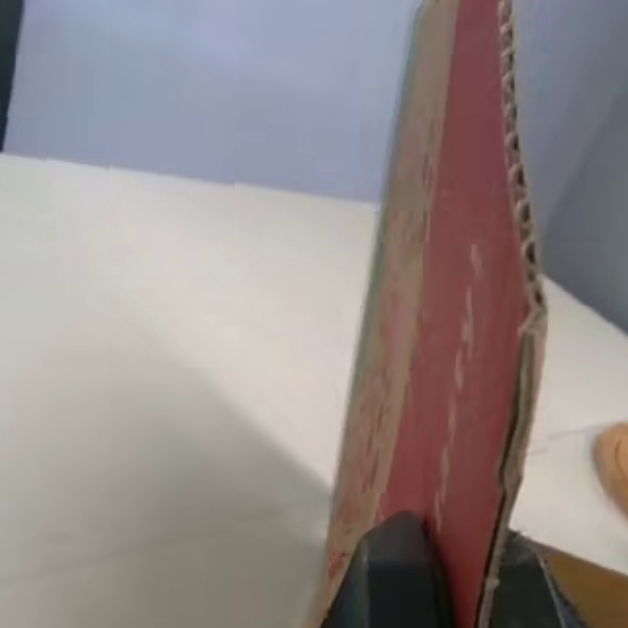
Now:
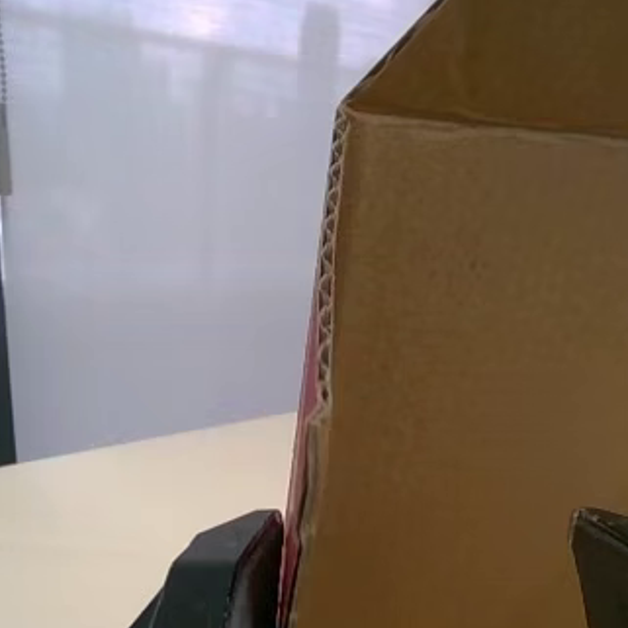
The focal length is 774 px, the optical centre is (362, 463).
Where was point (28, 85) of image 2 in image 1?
out of view
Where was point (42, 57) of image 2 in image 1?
out of view
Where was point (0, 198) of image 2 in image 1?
out of view
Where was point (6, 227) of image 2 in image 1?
out of view
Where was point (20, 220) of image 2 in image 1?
out of view
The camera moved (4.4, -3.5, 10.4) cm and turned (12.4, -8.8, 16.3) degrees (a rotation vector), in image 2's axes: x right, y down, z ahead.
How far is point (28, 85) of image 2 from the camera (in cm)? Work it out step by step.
In image 1: out of view, so can't triangulate
Depth by eye: about 59.6 cm
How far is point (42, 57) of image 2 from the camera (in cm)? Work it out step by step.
In image 1: out of view, so can't triangulate
Depth by eye: about 59.5 cm
